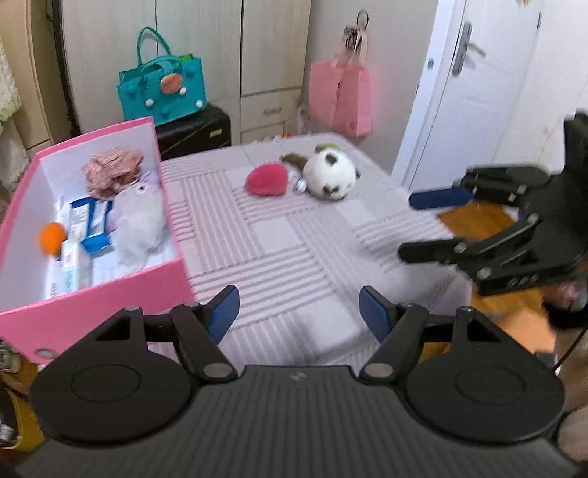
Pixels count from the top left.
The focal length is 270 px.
> Does the grey plush @ (142, 224) appear deeper in the image than the black case @ (195, 129)? Reply YES or NO.
NO
> From this vantage point, how far off is the white door @ (474, 81)?
82.7 centimetres
> Which one is deeper in the image, the pink box @ (110, 291) or the striped table @ (294, 250)?
the striped table
> Camera-to-teal handbag @ (162, 90) range?
71.9 centimetres
> farther from camera: the pink paper bag @ (340, 96) or the red fluffy toy @ (266, 180)?
the pink paper bag
> I'm wondering how far the grey plush @ (142, 224) is from the striped table @ (294, 250).
18.1 centimetres
> Find the distance between the crumpled pink cloth @ (110, 173) and the camera.
29.5 centimetres
> Is the spot at (373, 274) at a shallower depth than the white-brown plush animal @ (329, 173)? Reply YES or NO.
YES
